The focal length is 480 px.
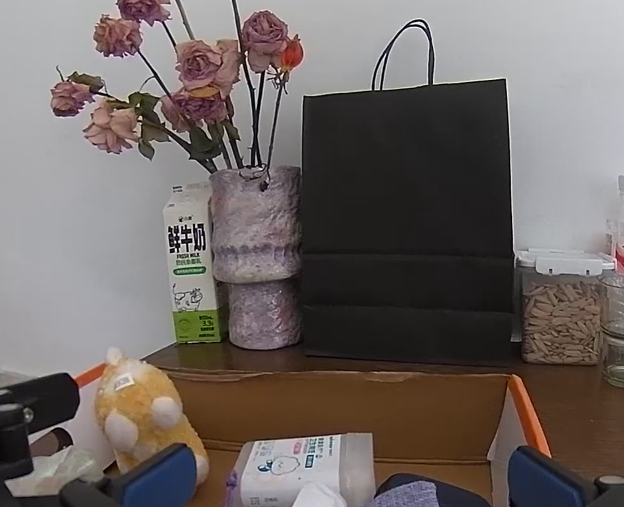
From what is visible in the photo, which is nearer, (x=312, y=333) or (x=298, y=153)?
(x=312, y=333)

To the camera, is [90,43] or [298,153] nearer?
[298,153]

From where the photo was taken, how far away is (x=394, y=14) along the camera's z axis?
2.081 ft

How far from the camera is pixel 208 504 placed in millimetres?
288

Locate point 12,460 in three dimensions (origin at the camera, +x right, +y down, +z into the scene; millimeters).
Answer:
(-94, 58, 118)

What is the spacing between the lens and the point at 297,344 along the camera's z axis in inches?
25.82

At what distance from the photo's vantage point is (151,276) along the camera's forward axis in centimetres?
84.7

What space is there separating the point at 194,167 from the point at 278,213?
24.4 cm

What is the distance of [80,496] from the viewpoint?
2.90 inches

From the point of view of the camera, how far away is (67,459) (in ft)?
0.80

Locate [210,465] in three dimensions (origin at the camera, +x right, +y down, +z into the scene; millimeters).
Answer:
(-81, 159, 340)

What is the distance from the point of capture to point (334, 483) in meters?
0.24

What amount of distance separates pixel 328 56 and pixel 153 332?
1.860 ft

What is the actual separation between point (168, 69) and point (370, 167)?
451 mm

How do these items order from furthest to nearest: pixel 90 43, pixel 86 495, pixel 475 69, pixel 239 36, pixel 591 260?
pixel 90 43 → pixel 475 69 → pixel 239 36 → pixel 591 260 → pixel 86 495

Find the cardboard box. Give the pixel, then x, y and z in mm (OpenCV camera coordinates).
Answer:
(532, 421), at (117, 87, 227)

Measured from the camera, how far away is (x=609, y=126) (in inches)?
21.22

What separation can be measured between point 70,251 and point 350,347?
0.67 metres
